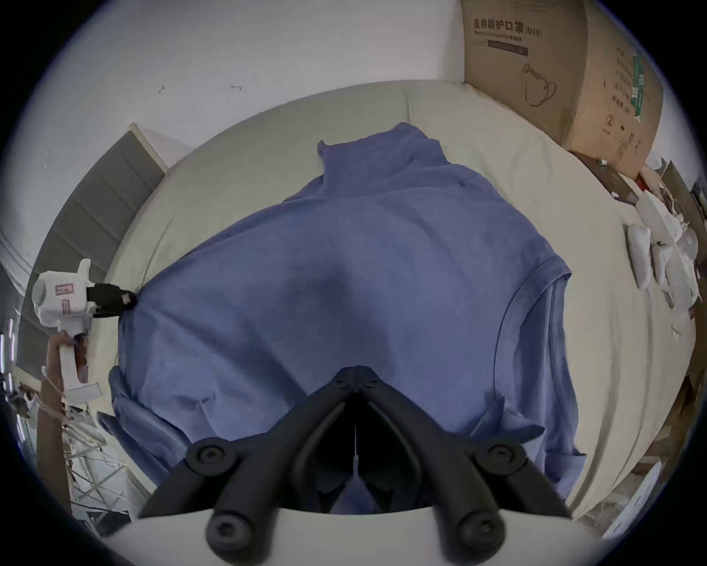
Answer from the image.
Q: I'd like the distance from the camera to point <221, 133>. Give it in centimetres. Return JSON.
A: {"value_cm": 64.0}
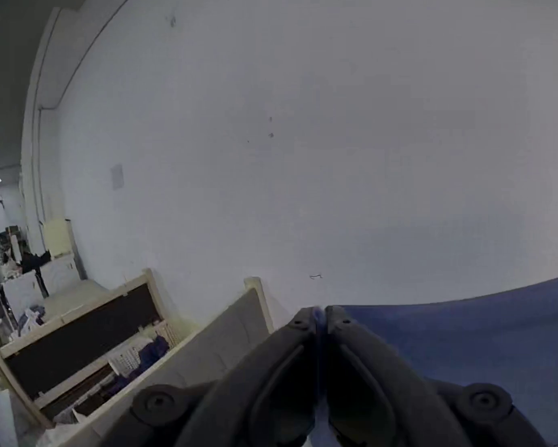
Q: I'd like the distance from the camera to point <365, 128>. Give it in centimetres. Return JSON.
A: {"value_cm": 64.5}
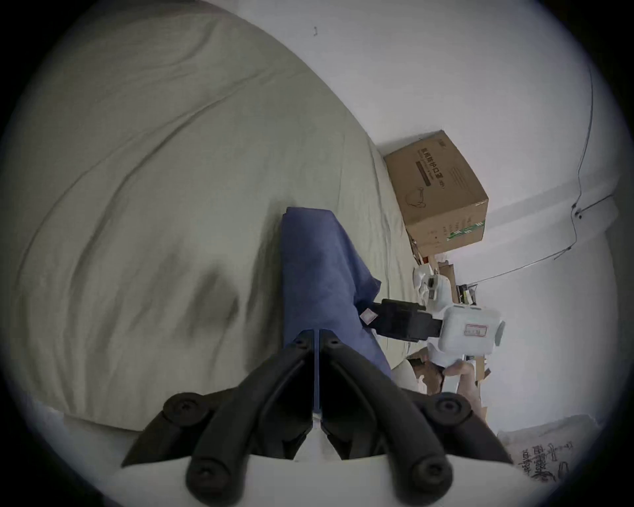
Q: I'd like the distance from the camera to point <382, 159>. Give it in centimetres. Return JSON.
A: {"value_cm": 108.1}
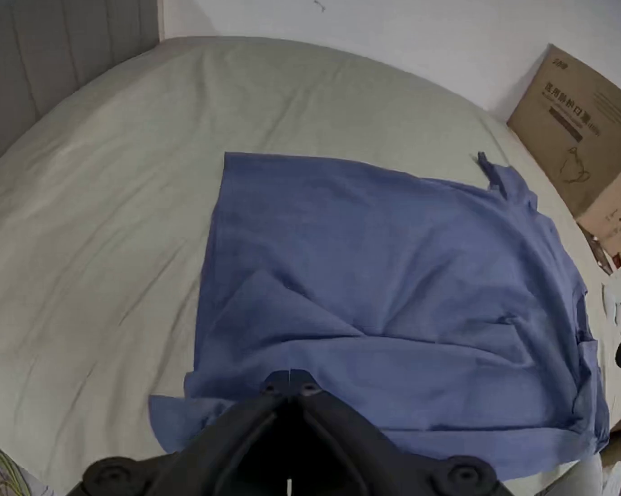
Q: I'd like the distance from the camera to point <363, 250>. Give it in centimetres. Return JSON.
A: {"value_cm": 24.1}
